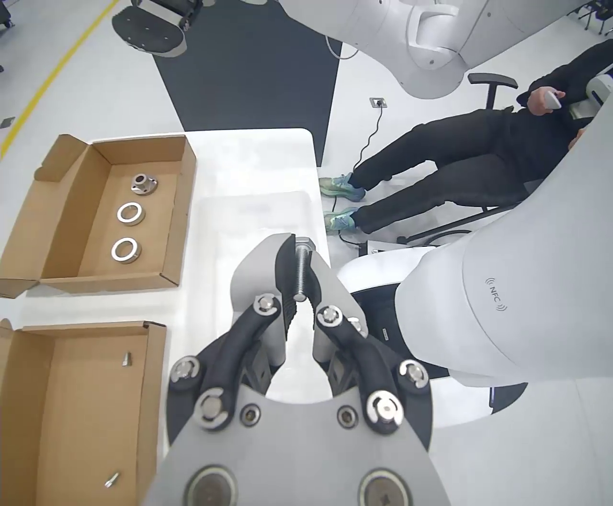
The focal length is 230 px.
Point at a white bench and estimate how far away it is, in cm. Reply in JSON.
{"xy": [250, 158], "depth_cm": 54.9}
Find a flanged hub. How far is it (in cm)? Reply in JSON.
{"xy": [142, 185], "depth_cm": 48.2}
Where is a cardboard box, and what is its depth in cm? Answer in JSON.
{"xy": [72, 407], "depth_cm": 33.5}
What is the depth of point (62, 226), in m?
0.400
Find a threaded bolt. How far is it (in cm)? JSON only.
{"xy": [301, 275], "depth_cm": 12.4}
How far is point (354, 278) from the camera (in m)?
0.832
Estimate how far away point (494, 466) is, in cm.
87.9
